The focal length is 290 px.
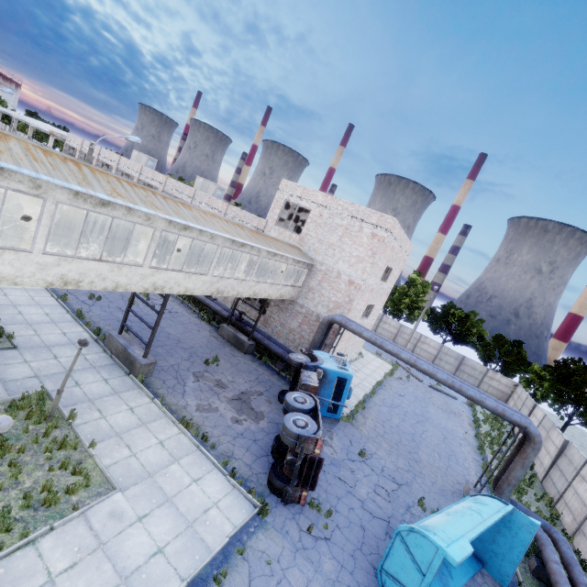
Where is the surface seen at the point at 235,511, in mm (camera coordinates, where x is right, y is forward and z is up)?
(-1877, 9461, -7022)

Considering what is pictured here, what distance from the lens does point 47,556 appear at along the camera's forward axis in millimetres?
6609

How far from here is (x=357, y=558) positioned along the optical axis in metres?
9.73

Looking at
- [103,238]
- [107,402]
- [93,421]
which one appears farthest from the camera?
[103,238]

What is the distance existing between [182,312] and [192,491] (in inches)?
590

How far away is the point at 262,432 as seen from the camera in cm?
1358

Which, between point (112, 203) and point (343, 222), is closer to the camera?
point (112, 203)

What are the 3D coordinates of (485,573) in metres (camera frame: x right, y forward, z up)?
(7.45, 11.38, -10.86)

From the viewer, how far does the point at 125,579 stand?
6.80 metres

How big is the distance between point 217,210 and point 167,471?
2154 cm

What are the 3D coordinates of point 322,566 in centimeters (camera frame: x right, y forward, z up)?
(89, 899, -836)

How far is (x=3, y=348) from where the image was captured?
11.6m

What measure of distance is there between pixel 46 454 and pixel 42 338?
665cm

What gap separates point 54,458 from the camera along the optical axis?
865cm

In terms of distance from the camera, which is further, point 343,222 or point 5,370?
point 343,222

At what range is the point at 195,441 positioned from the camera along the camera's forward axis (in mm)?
11242

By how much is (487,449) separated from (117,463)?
83.3 ft

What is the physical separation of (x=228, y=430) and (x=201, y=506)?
3688 millimetres

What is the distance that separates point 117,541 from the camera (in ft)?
24.3

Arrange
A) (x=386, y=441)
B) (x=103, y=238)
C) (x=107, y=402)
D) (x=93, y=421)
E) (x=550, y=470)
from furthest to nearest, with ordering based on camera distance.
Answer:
(x=550, y=470) > (x=386, y=441) > (x=103, y=238) > (x=107, y=402) > (x=93, y=421)

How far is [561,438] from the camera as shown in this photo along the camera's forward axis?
828 inches

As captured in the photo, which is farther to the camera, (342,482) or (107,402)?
(342,482)

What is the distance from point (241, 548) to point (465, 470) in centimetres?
1612
